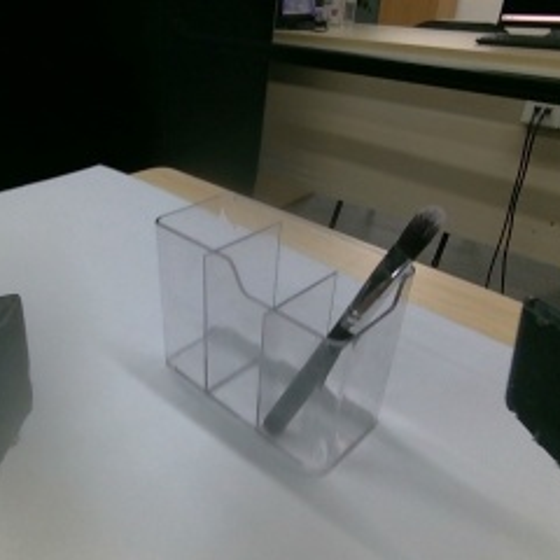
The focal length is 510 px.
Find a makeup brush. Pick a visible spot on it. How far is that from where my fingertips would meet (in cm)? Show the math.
Where the fingertips would meet: at (263, 308), depth ≈ 11.2 cm
Makeup brush: at (425, 225), depth ≈ 22.4 cm
Forward = object depth - fingertip depth = 22.4 - 11.2 = 11.2 cm
Right of the fingertips ≈ 8.1 cm
Down from the fingertips ≈ -3.0 cm
Straight-line distance = √(forward² + right² + down²) = √(11.2² + 8.1² + (-3.0)²) = 14.1 cm
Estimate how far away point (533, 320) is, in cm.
8.4
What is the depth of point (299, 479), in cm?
25.3
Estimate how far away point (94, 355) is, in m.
0.33
